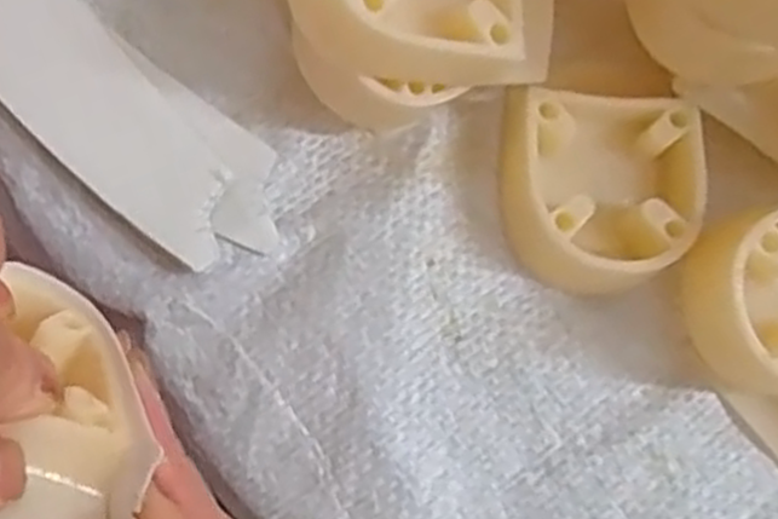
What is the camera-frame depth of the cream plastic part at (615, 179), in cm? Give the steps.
Edges: (498, 185), (707, 185)
True span across the line of sight ~ 5.5 cm
Apparent span = 707 - 498 = 209 px
Focal length ~ 920 px
Depth = focal length * true span / apparent span = 920 * 5.5 / 209 = 24.2 cm
